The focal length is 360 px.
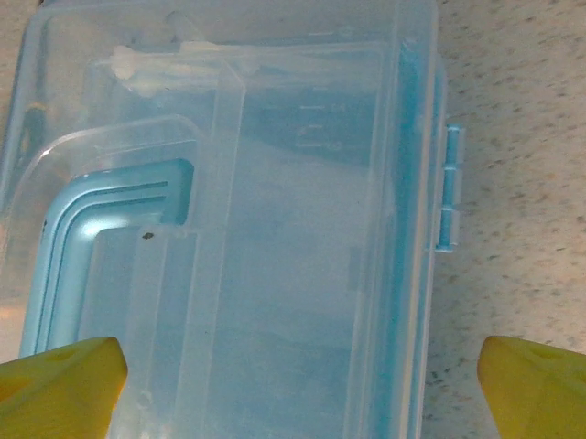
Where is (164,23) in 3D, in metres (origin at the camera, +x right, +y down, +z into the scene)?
(-0.097, -0.150, 0.265)

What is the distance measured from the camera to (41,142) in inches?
11.14

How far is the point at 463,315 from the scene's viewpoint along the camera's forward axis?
190mm

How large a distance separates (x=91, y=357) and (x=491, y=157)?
8.01 inches

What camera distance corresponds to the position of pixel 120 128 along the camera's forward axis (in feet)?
0.87

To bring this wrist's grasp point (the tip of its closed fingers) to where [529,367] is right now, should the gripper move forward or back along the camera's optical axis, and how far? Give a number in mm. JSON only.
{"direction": "back", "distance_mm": 19}

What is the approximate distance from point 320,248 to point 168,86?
0.16 m

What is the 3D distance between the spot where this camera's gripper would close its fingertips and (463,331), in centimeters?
13.3

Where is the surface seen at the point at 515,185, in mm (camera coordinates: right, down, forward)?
(119, -20, 191)

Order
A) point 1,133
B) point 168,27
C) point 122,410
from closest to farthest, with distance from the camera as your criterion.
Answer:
point 122,410, point 168,27, point 1,133

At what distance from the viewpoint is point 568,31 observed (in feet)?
0.63

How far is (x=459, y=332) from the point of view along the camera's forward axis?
0.621 ft

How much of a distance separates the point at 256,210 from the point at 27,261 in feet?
0.63

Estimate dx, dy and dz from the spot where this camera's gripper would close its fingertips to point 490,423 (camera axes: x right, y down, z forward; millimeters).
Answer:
(99, 68, 88)

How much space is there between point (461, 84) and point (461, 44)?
0.03m

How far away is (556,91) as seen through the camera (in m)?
0.19

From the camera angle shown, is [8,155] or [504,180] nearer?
[504,180]

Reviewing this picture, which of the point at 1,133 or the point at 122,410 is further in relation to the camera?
the point at 1,133

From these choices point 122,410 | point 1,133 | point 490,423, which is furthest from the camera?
point 1,133

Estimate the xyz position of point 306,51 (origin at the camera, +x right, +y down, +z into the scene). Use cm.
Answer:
(0.8, -11.1, 23.2)

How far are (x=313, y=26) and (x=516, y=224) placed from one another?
0.568 ft

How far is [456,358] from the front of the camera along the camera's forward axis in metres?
0.19

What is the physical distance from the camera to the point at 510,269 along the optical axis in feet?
0.61

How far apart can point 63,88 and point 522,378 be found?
1.129 ft

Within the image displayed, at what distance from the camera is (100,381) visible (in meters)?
0.08

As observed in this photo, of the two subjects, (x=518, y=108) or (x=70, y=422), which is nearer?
(x=70, y=422)

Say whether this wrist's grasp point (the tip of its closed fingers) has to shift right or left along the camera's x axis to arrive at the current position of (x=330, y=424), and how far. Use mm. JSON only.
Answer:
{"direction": "right", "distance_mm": 19}
